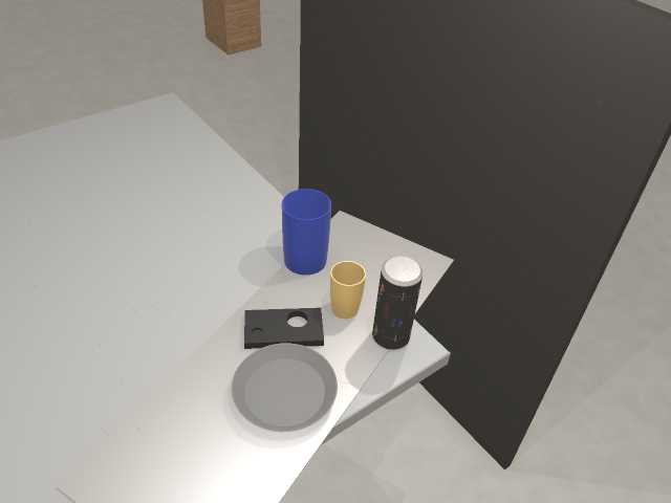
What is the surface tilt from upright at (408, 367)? 90°
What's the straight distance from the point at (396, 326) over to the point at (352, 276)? 11.1 centimeters
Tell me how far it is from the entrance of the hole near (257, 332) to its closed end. 0.4 centimeters
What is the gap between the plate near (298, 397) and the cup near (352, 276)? 7.9 centimeters
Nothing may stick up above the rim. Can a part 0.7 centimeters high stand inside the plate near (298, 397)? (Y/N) Y
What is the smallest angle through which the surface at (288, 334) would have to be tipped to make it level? 0°
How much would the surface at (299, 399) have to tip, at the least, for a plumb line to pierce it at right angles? 0°
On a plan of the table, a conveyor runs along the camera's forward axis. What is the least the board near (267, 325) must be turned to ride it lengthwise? 82°
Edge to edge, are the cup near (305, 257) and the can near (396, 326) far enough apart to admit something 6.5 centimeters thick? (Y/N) Y
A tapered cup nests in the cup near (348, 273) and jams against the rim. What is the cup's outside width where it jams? 4.6 centimeters
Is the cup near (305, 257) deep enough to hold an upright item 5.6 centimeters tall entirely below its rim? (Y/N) Y
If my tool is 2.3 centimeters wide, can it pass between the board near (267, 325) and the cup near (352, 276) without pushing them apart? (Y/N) N
